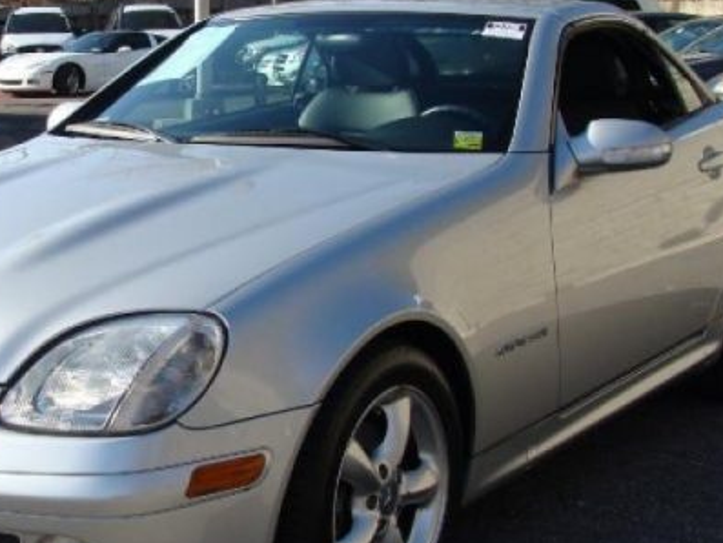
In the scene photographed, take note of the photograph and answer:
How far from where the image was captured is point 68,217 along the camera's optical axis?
151 inches

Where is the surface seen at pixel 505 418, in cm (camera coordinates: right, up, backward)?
(38, -39, -411)

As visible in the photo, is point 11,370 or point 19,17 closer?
point 11,370

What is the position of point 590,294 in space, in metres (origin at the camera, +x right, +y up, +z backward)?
(0.66, -0.07, -4.48)

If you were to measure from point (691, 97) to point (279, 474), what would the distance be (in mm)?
2931

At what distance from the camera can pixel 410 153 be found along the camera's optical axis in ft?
14.4

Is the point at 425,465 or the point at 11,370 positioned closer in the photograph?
the point at 11,370

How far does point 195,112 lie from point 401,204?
1.23 m

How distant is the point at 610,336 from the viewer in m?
4.62

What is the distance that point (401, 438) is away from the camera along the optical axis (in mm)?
3721

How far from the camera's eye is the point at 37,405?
3.16 m

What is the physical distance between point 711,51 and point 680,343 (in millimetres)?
11475

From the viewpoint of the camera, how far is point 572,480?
16.4 feet

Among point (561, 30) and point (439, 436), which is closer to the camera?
point (439, 436)

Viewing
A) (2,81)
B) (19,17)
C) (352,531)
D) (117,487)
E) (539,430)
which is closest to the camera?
(117,487)

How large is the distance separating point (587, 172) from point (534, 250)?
41 cm

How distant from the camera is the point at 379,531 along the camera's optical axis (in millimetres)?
3693

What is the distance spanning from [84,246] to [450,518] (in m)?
1.17

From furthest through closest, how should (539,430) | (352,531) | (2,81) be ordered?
(2,81) → (539,430) → (352,531)

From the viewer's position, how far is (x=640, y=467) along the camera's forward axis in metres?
5.14

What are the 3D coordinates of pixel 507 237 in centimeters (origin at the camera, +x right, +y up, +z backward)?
(39, 9, -413)

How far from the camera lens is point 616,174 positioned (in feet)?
15.4

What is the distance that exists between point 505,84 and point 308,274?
1.40 metres
